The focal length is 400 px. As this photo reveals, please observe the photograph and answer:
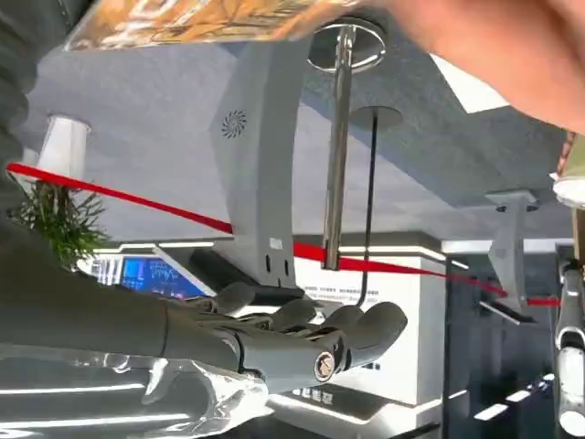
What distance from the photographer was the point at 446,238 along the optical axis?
5.42 metres

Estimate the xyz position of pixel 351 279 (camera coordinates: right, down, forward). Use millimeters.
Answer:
(763, 779, 5164)

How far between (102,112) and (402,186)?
2344 mm

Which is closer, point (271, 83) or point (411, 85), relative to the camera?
point (271, 83)

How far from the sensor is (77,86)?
6.832 feet

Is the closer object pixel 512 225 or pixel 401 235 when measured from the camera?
pixel 512 225

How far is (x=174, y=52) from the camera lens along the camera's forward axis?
5.694ft

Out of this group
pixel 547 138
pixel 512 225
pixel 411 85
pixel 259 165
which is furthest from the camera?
pixel 512 225

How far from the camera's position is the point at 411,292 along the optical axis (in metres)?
5.20

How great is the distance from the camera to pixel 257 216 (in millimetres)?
1087

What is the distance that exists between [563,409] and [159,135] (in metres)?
2.59

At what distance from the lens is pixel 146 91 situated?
6.905ft

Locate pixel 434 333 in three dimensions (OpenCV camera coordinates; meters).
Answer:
(1.923, 1.544, 5.375)

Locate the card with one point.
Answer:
(197,21)

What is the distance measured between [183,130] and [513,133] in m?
2.00

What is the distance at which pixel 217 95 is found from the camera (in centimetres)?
209.7

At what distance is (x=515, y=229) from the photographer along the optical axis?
10.866ft

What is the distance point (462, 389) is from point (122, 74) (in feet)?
18.28
